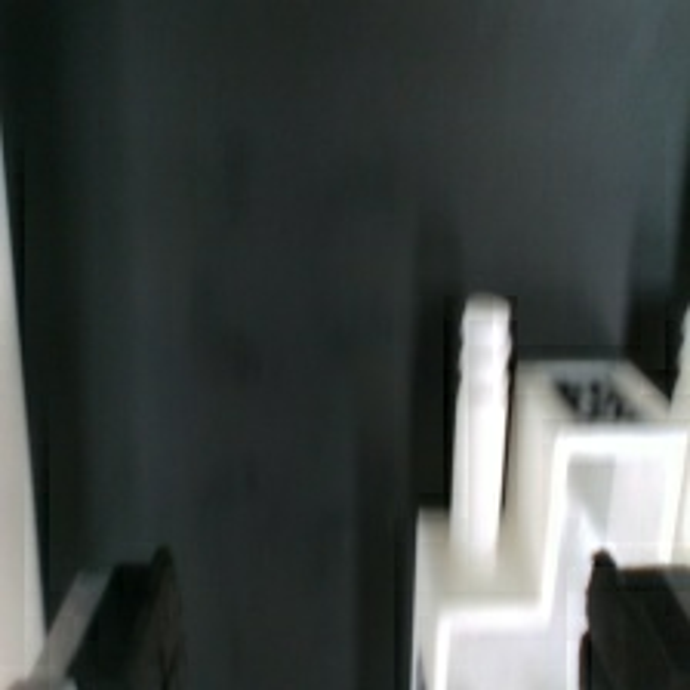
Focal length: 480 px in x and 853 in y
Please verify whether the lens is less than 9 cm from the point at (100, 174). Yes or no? No.
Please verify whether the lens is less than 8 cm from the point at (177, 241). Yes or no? No.
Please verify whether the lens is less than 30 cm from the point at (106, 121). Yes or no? Yes.
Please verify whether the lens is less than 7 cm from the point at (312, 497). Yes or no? No.
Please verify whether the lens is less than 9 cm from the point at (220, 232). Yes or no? No.
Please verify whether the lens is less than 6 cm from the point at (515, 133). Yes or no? No.
